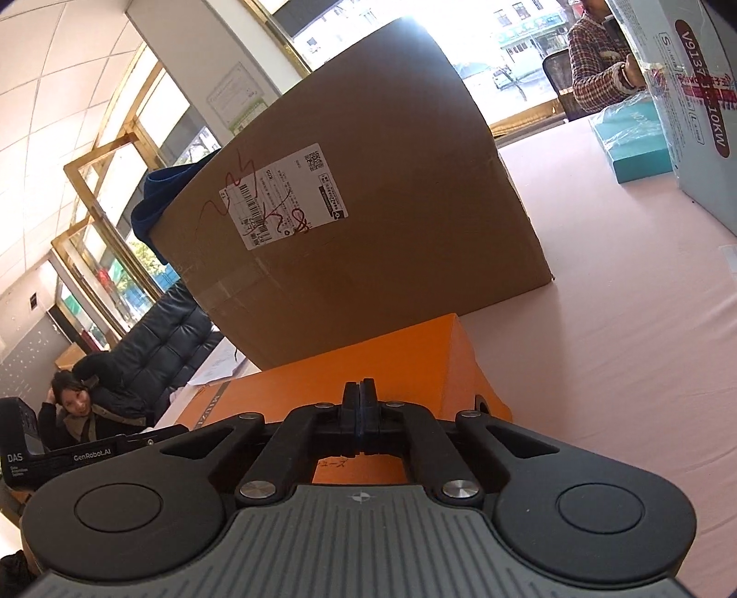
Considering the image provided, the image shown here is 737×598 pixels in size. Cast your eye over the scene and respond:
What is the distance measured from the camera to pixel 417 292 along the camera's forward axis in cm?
36.1

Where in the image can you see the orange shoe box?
(392,358)

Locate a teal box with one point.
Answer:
(635, 133)

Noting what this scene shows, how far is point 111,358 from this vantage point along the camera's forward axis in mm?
1599

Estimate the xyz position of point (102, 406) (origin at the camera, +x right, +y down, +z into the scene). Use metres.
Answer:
(-1.184, 0.450, 1.223)

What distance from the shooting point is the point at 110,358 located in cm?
159.5

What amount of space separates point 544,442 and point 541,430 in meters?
0.172

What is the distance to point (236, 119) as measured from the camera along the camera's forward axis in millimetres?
1583

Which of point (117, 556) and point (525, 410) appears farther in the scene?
point (525, 410)

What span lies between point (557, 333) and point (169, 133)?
342.2cm

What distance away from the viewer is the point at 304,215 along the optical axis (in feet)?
1.101

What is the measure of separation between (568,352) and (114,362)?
2.088 meters

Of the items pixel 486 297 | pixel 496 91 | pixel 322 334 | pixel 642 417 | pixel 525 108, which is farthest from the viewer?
pixel 496 91

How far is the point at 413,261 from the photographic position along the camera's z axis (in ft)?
1.112

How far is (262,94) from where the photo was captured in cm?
145.8

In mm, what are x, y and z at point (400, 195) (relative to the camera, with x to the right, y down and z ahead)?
(38, -103, 300)

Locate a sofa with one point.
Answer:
(152, 345)

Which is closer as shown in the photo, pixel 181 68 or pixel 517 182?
pixel 517 182

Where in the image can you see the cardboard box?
[369,206]

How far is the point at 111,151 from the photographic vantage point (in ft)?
7.496

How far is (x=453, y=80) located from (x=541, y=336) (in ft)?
0.761
